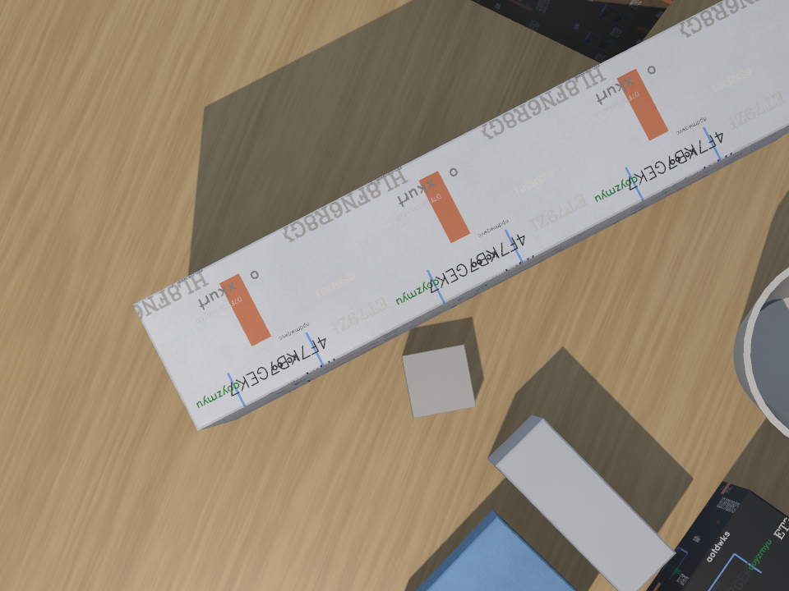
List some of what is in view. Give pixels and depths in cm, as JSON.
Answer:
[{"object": "box", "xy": [581, 505], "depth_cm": 84.5}]

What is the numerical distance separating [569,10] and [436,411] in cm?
19.4

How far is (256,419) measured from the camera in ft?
3.017

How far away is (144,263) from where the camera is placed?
0.923m

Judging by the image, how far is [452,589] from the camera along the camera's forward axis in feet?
2.864

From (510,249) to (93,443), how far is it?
276 mm

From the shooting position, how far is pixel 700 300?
3.027 feet

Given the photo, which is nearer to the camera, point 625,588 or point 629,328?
point 625,588

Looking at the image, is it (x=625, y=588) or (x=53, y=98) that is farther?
(x=53, y=98)

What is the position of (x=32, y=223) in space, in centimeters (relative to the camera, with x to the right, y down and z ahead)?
(-17.5, -3.5, 92.3)

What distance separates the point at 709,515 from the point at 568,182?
226 millimetres

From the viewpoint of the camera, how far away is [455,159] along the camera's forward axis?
741 millimetres

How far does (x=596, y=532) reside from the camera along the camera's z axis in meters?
0.845

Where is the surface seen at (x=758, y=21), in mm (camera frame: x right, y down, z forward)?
(141, -106, 744)

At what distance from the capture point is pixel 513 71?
0.927 m

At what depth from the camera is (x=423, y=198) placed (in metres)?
0.741

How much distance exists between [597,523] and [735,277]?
154 millimetres
